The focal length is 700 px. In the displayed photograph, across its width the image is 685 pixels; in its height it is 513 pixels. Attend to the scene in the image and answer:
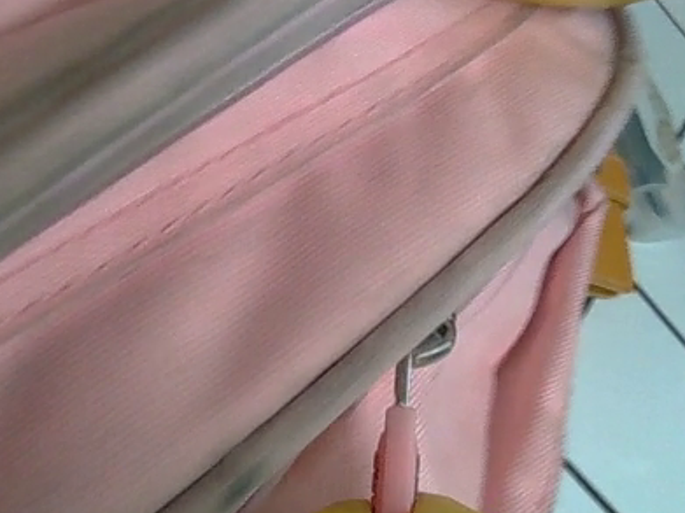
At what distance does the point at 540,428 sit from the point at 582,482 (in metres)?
0.128

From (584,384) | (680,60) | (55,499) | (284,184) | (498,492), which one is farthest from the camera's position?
(680,60)

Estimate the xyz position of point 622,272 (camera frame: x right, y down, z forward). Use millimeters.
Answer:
(120, 7, 291)

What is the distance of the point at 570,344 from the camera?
156mm

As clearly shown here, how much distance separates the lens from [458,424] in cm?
14.0

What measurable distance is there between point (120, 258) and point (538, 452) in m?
0.097

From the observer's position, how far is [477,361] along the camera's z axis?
0.484ft

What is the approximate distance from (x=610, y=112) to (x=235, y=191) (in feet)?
0.225

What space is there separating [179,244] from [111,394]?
0.069 feet

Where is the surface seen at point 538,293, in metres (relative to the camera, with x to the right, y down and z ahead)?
(0.047, 0.009, 0.162)

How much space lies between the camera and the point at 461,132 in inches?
4.23

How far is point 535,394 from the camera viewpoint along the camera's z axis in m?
0.147

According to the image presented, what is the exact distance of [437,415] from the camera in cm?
13.7

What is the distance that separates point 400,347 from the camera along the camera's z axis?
9.5cm

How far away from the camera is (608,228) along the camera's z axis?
0.293m

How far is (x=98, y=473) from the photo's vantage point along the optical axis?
7.9 centimetres

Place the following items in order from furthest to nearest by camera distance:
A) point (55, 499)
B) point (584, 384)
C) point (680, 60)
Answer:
1. point (680, 60)
2. point (584, 384)
3. point (55, 499)

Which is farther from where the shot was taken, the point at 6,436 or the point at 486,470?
the point at 486,470

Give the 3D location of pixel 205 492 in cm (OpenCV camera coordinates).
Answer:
(-1.6, 2.8, 8.2)

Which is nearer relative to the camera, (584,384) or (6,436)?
(6,436)

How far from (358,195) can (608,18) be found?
0.065 m

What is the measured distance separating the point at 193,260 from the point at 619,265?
0.242m
